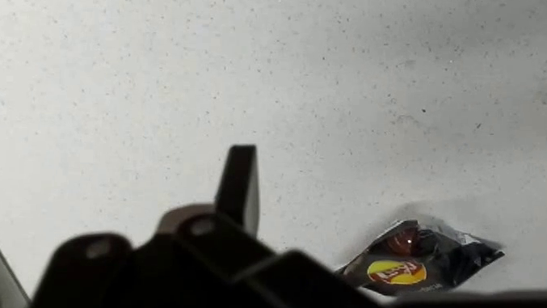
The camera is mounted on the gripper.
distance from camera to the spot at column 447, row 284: 63.3 centimetres
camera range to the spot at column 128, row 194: 68.8 centimetres
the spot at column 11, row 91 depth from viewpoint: 63.0 centimetres
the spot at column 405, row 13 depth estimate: 51.7 centimetres
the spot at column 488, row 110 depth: 56.0 centimetres
